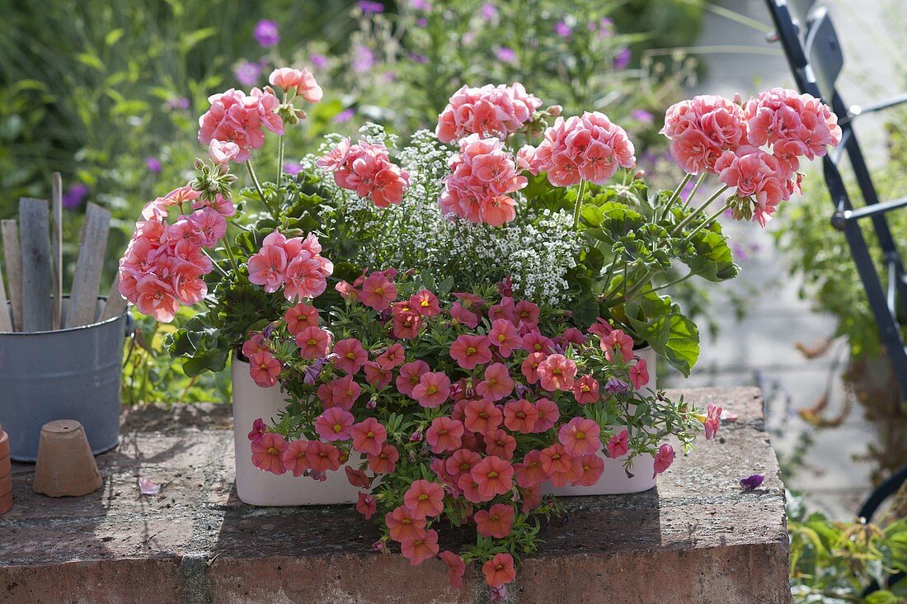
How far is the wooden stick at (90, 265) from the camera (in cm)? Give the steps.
Edges: (98, 205), (80, 326)
True size ≈ 10.7 cm
Size in pixels = √((98 − 80)² + (326 − 205)²) = 122 px
Focal length ≈ 2950 px
Distance from the camera = focal length × true size ÷ size in pixels = 2950 × 10.7 ÷ 122 = 258.7 cm
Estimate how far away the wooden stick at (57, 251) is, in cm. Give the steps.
Edges: (57, 172), (57, 329)
True size ≈ 13.7 cm
Size in pixels = 329 − 172 = 157 px
Distance from the camera = focal length × true size ÷ size in pixels = 2950 × 13.7 ÷ 157 = 257.4 cm
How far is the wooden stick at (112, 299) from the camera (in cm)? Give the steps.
Edges: (119, 272), (100, 321)
True size ≈ 4.6 cm
Size in pixels = √((119 − 100)² + (321 − 272)²) = 53 px
Distance from the camera = focal length × true size ÷ size in pixels = 2950 × 4.6 ÷ 53 = 256.0 cm
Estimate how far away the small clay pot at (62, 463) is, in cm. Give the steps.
Edges: (67, 419), (67, 497)
True size ≈ 6.6 cm
Size in pixels = 497 − 419 = 78 px
Distance from the camera = focal length × true size ÷ size in pixels = 2950 × 6.6 ÷ 78 = 249.6 cm
